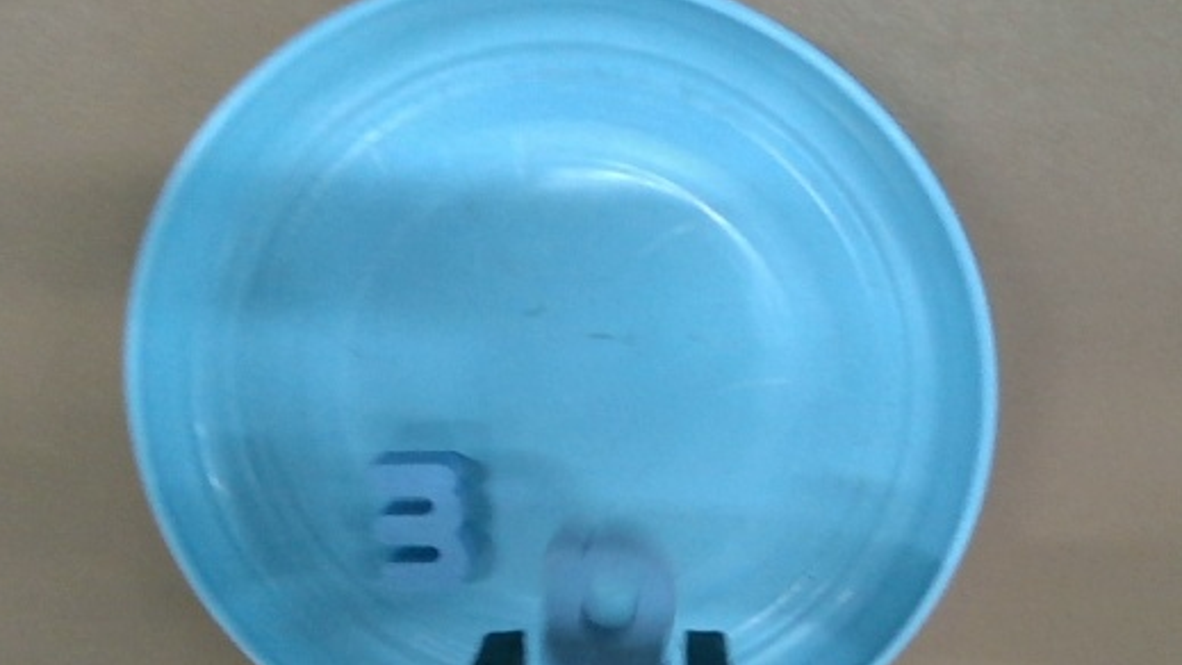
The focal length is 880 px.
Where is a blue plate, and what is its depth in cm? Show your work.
Position in the image: (556, 308)
Endpoints: (144, 243), (980, 498)
Apparent size = √((980 - 144)² + (498 - 243)²) = 874 px
Actual size ≈ 19.4 cm
Distance = focal length · actual size / apparent size = 880 · 19.4 / 874 = 19.5 cm
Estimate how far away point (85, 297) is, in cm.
21.9
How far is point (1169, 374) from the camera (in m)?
0.219
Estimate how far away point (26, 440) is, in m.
0.229
